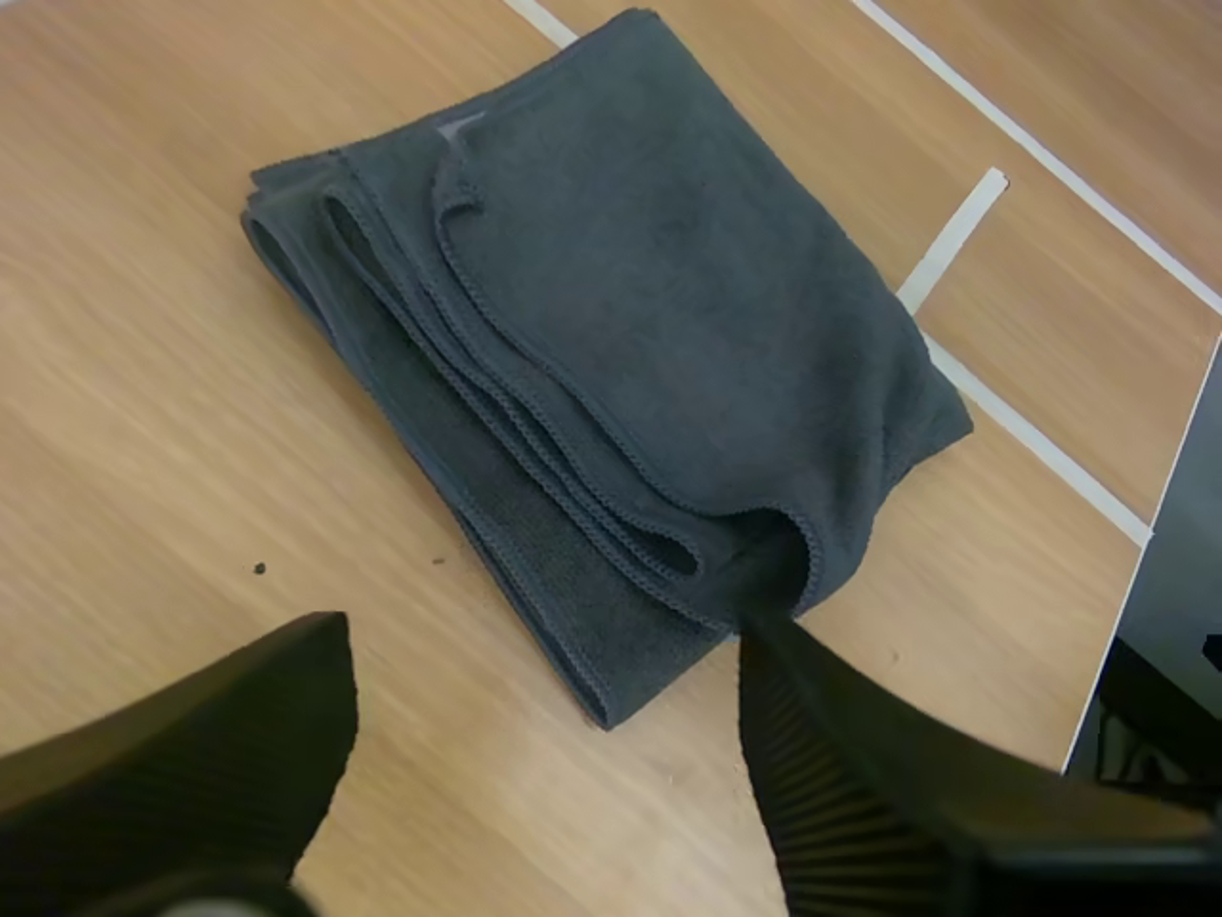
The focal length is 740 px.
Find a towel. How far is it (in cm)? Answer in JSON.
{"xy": [631, 365], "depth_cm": 24.6}
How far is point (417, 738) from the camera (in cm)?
19.9
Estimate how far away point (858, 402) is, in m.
0.248
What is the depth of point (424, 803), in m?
0.195
